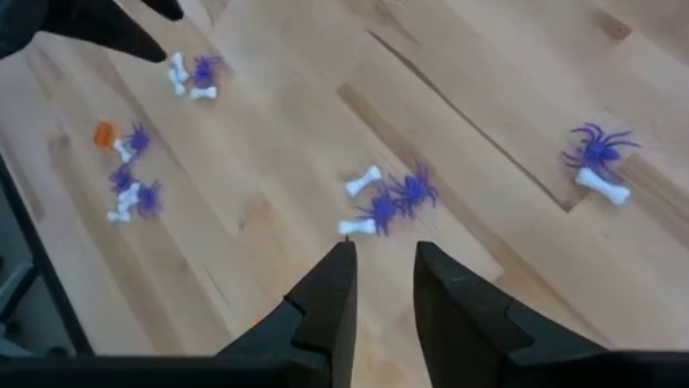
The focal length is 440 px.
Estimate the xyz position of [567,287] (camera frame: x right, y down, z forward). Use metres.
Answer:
(0.115, 0.048, 0.221)

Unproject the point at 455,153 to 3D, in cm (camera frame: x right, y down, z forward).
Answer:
(6.5, -2.4, 25.2)

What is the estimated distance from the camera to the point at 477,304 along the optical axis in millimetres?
73

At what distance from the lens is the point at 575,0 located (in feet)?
0.747

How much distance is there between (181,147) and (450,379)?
32.4 centimetres

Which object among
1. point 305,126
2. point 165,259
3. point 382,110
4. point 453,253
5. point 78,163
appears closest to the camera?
point 453,253

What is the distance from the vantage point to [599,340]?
0.213 meters

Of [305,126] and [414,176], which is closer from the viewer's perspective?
[414,176]

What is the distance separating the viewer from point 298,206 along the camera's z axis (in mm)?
300

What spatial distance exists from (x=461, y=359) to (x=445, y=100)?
0.205 metres

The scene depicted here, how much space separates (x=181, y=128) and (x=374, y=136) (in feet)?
0.567

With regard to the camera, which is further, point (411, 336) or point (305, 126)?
point (305, 126)

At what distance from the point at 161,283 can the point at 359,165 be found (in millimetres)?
199

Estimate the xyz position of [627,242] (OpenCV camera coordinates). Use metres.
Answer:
(0.139, 0.024, 0.210)

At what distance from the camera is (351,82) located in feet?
0.943

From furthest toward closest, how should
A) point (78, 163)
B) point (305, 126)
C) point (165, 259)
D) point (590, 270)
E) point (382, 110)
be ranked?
point (78, 163) > point (165, 259) > point (305, 126) > point (382, 110) > point (590, 270)

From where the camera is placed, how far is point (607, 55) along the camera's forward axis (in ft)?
0.719

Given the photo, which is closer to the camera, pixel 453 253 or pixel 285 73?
pixel 453 253

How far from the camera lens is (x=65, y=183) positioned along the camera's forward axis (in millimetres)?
430

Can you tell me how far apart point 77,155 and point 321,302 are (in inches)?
17.22

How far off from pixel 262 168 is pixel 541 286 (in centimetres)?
19.8

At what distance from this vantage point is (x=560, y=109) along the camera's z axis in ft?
0.747

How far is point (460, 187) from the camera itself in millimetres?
250
